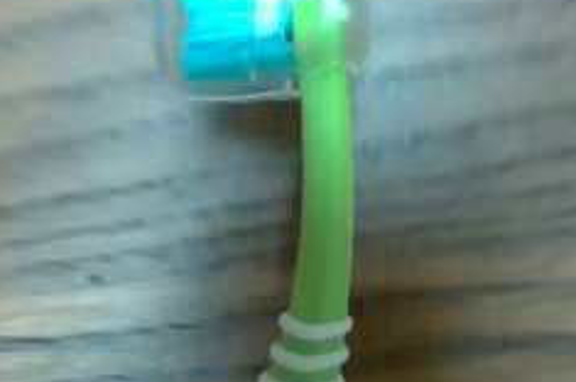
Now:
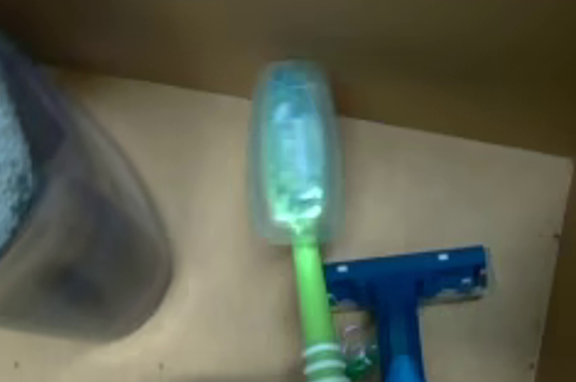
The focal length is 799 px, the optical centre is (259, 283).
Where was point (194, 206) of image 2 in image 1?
out of view
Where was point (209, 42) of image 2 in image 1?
out of view
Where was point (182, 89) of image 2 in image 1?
out of view
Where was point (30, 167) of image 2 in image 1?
out of view
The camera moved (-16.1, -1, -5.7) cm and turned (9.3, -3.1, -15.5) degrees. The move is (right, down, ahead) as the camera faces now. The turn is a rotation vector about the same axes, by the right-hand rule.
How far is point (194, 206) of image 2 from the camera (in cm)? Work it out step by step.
Match in image 1: out of view, so can't triangulate
Depth by eye ~ 19.7 cm
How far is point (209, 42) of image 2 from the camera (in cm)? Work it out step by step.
Match in image 1: out of view, so can't triangulate
Depth by eye ~ 16.5 cm
